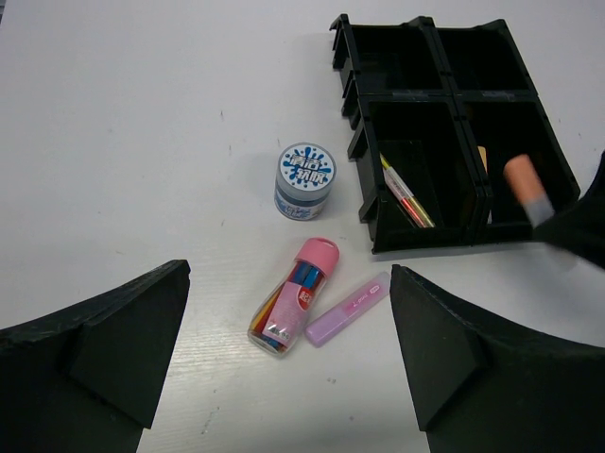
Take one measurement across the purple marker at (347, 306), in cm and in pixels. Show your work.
True span ≈ 2.5 cm
Opposite edges: (343, 300), (357, 318)
Span in the image = √((357 - 343)² + (318 - 300)²) = 23 px
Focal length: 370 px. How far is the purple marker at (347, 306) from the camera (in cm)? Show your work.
Distance from the camera = focal length × true span / span in the image = 370 × 2.5 / 23 = 40.2 cm
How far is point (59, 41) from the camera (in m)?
0.515
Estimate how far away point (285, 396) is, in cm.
37.1
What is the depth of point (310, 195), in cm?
39.3
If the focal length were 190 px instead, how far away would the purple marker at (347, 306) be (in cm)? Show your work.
Distance from the camera = focal length × true span / span in the image = 190 × 2.5 / 23 = 20.7 cm
